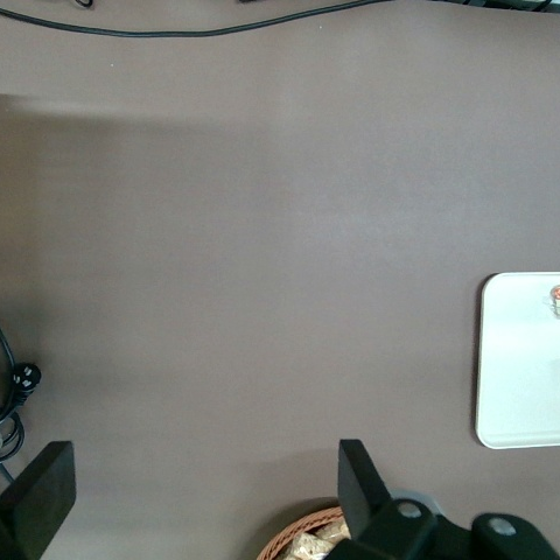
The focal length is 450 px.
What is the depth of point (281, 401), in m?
0.622
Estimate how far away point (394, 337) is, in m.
0.628
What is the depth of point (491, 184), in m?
0.618
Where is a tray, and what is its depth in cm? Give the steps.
Position in the image: (530, 407)
Opposite edges: (553, 273), (553, 445)
Apparent size = 445 − 273 = 172 px
Actual size ≈ 25.9 cm
Depth = focal length × actual size ÷ apparent size = 450 × 25.9 ÷ 172 = 67.8 cm
